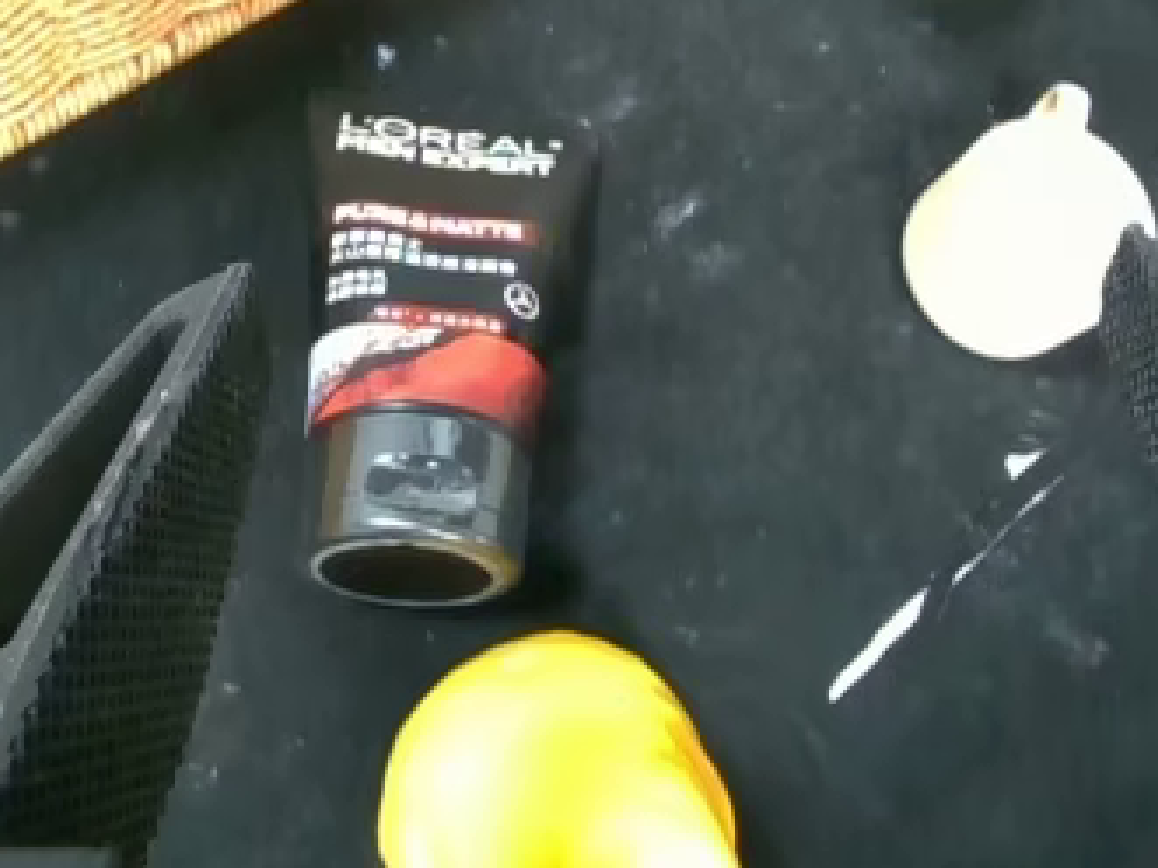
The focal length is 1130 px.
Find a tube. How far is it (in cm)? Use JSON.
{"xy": [449, 204], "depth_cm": 27.4}
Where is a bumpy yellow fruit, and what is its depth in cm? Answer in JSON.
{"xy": [558, 834], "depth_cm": 19.2}
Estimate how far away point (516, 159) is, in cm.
29.4
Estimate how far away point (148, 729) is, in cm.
8.7
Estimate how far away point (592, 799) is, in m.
0.19
